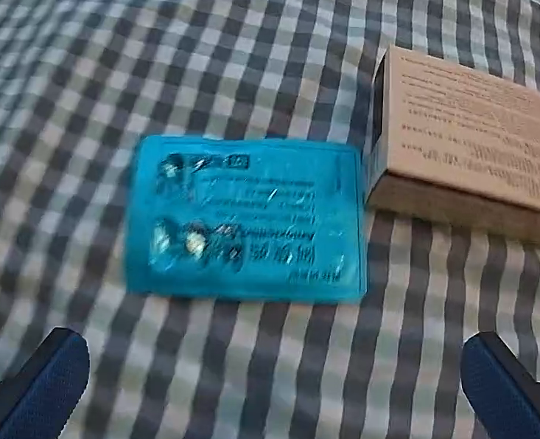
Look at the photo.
| the surface at 179,191 distance from lens | 18 cm. |
| pixel of the checked bed cover | 292,437 |
| blue blister pack pixel | 245,225 |
| sensor-to-cardboard box distance | 17 cm. |
